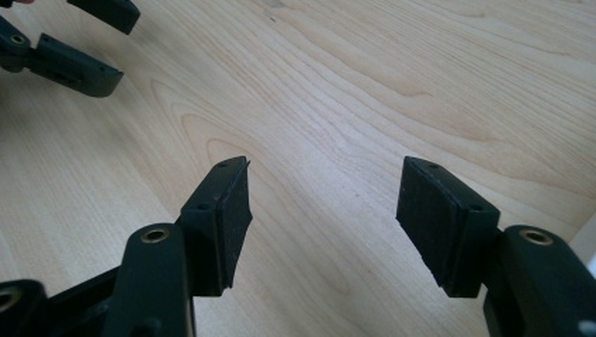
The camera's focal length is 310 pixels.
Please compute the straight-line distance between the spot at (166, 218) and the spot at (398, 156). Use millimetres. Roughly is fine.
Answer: 141
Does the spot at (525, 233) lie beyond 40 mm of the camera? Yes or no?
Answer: yes
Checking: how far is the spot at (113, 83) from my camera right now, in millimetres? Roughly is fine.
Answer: 180
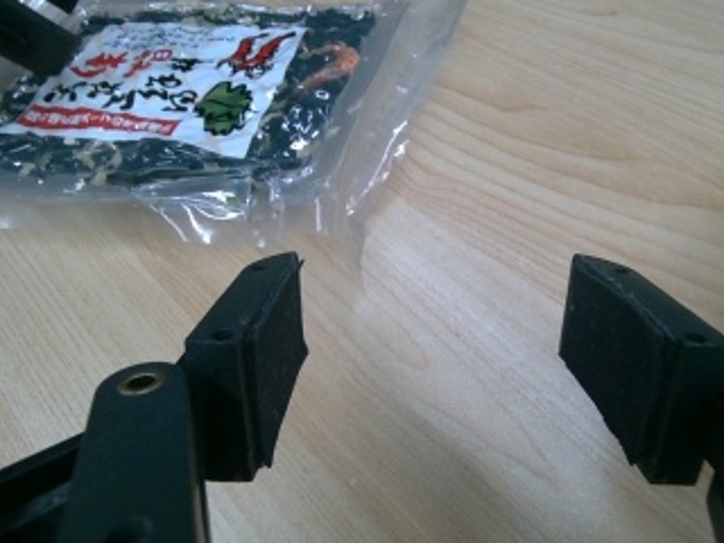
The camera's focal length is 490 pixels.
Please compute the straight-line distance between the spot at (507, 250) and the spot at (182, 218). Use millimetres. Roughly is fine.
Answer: 129
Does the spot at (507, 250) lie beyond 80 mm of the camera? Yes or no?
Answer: yes
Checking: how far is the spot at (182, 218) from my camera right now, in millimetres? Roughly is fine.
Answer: 202
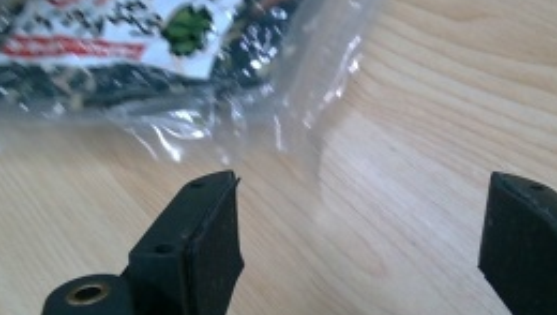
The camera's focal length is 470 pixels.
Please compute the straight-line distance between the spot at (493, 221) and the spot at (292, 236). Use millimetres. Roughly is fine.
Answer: 82
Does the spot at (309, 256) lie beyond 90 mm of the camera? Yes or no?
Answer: yes
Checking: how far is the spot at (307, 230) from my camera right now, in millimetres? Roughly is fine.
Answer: 165
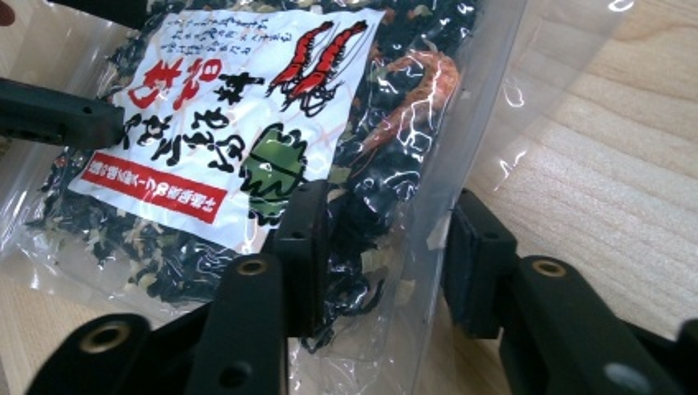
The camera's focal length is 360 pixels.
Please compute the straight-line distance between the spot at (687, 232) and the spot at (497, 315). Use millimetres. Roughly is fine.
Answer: 65
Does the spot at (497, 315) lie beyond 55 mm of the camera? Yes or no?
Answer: yes
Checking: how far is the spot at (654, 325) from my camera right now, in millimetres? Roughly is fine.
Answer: 92
